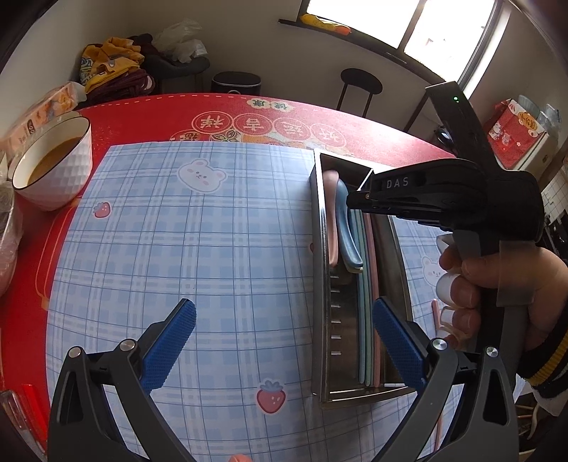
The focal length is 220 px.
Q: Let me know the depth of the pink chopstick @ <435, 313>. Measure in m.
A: 0.222 metres.
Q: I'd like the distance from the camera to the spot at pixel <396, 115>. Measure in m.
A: 1.179 metres.
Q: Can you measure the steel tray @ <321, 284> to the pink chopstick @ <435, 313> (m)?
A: 0.186 metres.
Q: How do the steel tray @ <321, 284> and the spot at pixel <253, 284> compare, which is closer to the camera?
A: The steel tray @ <321, 284>.
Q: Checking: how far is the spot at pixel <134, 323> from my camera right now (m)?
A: 0.152 metres.
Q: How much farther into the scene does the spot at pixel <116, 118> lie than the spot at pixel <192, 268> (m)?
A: 0.104 metres.
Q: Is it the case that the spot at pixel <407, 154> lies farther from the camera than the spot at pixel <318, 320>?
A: Yes.
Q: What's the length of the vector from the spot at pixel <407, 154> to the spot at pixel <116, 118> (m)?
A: 0.658 metres.
